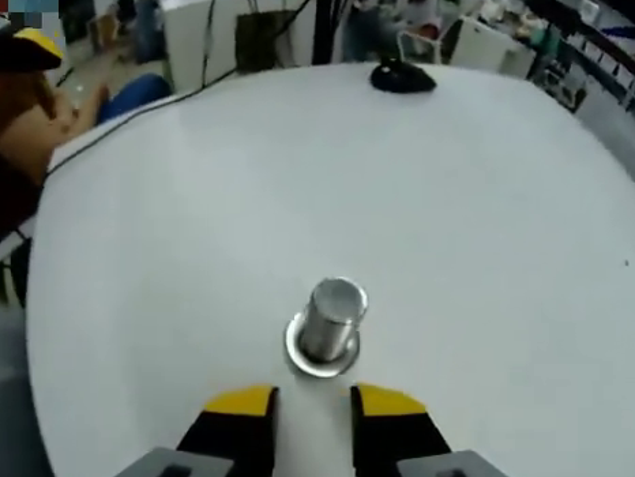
Input: Verify: the silver upright bolt at (324, 320) has smaller depth from the camera than the spot at (75, 368). Write 1 for yes and 0 for no.
Output: 1
Input: Verify: the spot at (310, 209) has smaller depth from the camera than the spot at (327, 304). Write 1 for yes and 0 for no.
Output: 0
Input: Verify: the spot at (409, 224) has smaller depth from the camera than the spot at (158, 136). Write 1 for yes and 0 for no.
Output: 1
Input: Verify: the spot at (190, 124) has smaller depth from the camera than the spot at (330, 443). Write 1 for yes and 0 for no.
Output: 0
Input: how far is the silver upright bolt at (324, 320) from the spot at (330, 443) in real life
Output: 77 millimetres
